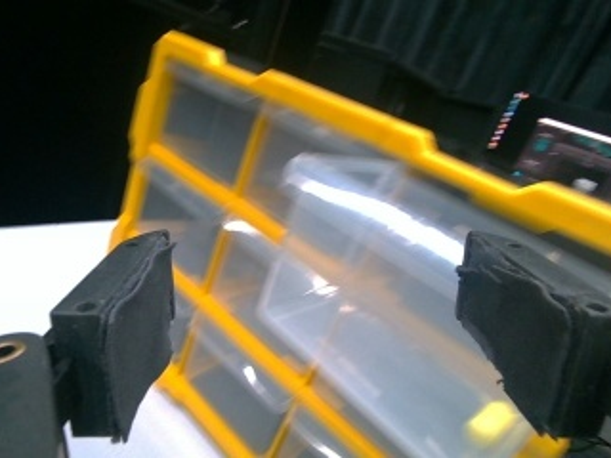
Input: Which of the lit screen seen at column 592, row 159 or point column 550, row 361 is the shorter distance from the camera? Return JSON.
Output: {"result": "point column 550, row 361"}
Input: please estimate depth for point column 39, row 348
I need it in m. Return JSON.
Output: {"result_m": 0.059}
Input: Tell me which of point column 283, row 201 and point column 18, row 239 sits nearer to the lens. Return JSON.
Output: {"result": "point column 283, row 201"}
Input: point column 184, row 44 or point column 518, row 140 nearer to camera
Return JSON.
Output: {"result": "point column 184, row 44"}
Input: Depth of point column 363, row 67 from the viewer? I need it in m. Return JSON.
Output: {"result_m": 1.480}
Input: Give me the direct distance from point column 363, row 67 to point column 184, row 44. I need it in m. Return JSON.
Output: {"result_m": 1.252}
